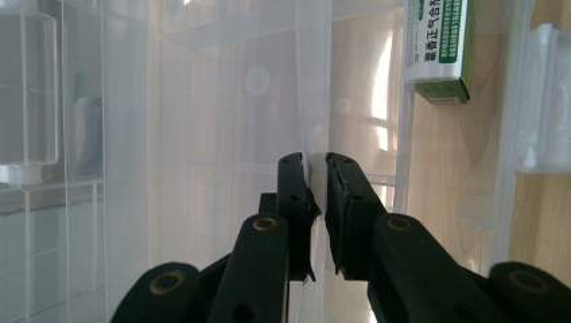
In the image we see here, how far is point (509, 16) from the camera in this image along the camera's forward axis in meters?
0.208

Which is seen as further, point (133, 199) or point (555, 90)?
point (133, 199)

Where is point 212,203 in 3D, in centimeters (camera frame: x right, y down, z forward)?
(-6.0, 3.6, 24.0)

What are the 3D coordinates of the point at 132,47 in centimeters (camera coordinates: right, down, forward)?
(-13.6, -10.0, 25.8)

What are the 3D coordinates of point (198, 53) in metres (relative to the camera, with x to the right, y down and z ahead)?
(-0.069, -0.086, 0.234)

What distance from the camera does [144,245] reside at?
0.895ft

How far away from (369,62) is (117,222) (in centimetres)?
27.9

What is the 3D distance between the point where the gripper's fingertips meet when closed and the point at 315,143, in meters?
0.015

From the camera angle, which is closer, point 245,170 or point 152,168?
point 245,170

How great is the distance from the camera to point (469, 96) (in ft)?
0.673

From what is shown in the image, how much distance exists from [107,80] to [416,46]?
25.9 cm

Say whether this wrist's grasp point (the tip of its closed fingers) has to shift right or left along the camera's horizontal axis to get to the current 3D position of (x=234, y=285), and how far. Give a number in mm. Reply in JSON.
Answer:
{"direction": "left", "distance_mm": 20}

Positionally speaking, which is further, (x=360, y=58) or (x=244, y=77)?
(x=360, y=58)

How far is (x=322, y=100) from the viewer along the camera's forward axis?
0.121 metres

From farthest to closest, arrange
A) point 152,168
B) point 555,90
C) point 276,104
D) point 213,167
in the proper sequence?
point 152,168
point 213,167
point 276,104
point 555,90

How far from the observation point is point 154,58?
254 mm

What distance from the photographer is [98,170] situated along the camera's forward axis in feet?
0.903

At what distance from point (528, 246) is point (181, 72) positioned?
297 millimetres

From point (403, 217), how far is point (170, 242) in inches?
9.43

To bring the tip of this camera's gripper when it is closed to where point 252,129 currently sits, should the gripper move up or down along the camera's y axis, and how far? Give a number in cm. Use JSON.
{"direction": "up", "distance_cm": 2.9}

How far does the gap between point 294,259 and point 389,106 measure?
212 mm

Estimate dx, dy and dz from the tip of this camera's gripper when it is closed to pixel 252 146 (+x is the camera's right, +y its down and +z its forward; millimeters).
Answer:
(-35, -17, 103)

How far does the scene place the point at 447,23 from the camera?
147 mm

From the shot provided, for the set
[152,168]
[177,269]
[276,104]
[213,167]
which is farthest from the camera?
[152,168]

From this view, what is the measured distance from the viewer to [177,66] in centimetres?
24.6

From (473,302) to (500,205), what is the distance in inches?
8.20

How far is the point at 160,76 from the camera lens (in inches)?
10.01
